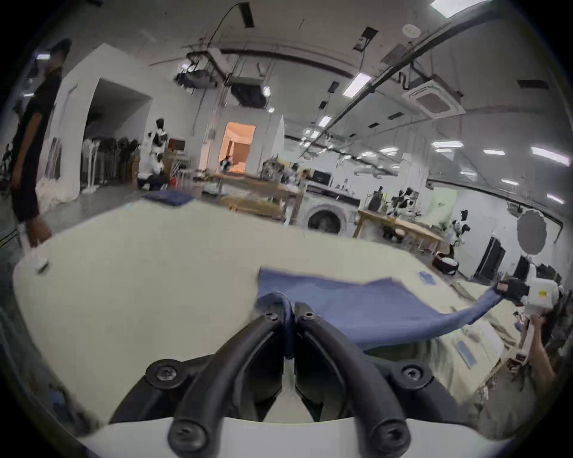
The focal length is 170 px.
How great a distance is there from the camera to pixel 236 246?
637 mm

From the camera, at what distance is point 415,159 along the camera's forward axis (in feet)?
17.355

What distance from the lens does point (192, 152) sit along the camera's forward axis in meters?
5.044

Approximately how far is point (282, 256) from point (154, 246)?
47.4cm

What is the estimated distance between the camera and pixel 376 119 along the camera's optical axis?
276.11 inches

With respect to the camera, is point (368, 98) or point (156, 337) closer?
point (156, 337)

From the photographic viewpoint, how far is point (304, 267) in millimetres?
640

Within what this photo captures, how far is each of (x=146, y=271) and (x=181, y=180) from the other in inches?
174.81

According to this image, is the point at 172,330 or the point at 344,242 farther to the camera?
the point at 344,242

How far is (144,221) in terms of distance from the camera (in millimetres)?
560

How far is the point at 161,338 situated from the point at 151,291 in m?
0.132

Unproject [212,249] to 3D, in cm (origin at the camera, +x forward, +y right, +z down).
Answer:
(56.3, -26.1, 7.2)

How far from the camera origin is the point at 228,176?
156.5 cm

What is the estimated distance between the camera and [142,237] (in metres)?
0.460

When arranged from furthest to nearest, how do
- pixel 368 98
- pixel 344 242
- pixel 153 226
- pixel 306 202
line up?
pixel 368 98 > pixel 306 202 > pixel 344 242 > pixel 153 226

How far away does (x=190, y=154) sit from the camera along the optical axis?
16.570 ft

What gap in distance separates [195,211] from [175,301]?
2.121 feet

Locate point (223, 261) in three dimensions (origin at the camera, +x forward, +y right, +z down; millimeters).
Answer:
(516, -203, 104)

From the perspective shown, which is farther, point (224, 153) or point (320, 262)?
point (224, 153)

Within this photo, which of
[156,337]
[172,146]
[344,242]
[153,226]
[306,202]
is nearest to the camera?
[156,337]

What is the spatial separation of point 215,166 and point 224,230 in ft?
20.595

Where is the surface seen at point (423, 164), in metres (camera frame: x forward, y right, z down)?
(5.252, 5.719, -2.735)

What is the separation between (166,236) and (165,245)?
0.200ft
